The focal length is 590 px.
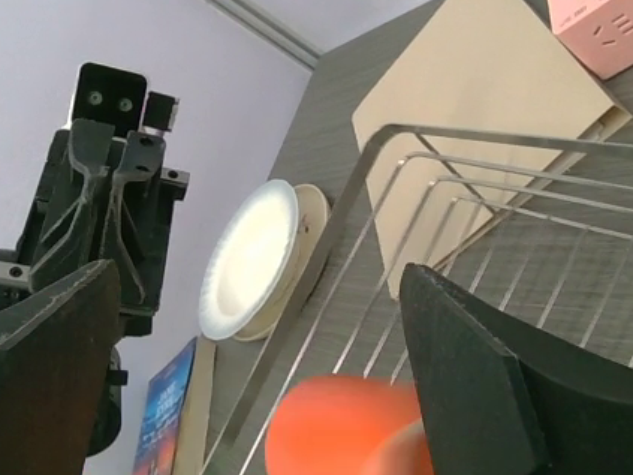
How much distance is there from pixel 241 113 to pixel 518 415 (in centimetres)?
84.8

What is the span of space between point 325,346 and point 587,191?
0.913ft

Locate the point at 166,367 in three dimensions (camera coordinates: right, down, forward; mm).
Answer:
(-207, 179, 803)

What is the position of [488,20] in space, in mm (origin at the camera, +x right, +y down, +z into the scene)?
(164, -208, 566)

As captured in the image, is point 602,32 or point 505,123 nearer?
point 602,32

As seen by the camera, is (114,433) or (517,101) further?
(517,101)

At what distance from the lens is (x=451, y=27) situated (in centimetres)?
61.8

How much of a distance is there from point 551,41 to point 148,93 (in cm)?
32.7

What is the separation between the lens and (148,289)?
0.284 m

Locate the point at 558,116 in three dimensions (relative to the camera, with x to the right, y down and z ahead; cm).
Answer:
(17.8, -9.0, 44.2)

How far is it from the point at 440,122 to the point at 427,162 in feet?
0.143

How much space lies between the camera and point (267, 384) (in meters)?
0.629

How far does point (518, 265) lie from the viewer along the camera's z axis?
17.17 inches

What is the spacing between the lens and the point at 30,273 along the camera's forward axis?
0.263 m

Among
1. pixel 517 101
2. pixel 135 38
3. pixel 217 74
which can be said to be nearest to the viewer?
pixel 517 101

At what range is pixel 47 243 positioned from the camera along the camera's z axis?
0.898 feet

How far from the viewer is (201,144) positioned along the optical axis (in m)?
0.862

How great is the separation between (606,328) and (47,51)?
0.727 m

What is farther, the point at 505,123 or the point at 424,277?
the point at 505,123

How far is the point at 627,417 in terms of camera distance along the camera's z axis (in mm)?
60

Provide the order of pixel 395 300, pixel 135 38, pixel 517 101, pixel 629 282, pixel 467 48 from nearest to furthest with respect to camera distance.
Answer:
pixel 629 282 < pixel 517 101 < pixel 395 300 < pixel 467 48 < pixel 135 38

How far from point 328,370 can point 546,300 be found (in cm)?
22.6

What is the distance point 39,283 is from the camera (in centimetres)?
26.0
